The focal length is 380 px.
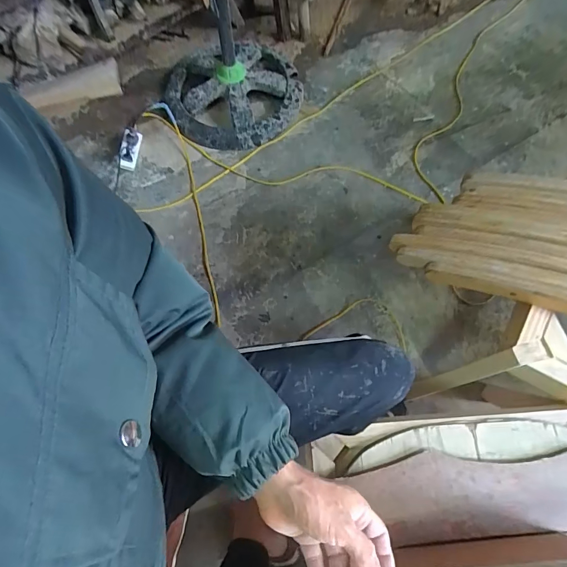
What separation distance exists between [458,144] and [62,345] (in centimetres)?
141.7

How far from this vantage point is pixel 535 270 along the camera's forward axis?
26.26 inches

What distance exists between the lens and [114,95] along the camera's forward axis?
135.7 cm

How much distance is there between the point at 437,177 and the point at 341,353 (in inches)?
40.15

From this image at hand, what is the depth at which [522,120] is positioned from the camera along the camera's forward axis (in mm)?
1415

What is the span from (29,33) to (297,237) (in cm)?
95.4

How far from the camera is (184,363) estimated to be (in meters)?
0.35

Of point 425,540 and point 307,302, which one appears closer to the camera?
point 425,540

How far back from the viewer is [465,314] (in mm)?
1077

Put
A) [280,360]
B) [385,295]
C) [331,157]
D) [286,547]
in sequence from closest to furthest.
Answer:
[280,360], [286,547], [385,295], [331,157]

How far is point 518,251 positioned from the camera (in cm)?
68.8

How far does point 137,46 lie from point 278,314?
97.4 centimetres

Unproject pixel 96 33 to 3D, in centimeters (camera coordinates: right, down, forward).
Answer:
(-57.2, -76.0, 117.4)

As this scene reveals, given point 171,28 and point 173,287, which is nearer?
point 173,287

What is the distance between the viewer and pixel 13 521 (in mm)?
127

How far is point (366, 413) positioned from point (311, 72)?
55.42 inches

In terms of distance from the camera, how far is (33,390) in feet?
0.48

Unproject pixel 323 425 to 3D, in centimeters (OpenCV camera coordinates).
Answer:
(5.2, 18.9, 49.6)

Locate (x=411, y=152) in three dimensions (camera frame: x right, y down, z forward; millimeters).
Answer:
(434, -445, 1330)

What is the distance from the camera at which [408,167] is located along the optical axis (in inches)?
51.45

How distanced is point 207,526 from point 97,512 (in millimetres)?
863

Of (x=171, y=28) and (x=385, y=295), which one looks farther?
(x=171, y=28)

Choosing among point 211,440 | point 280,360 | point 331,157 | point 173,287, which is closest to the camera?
point 211,440
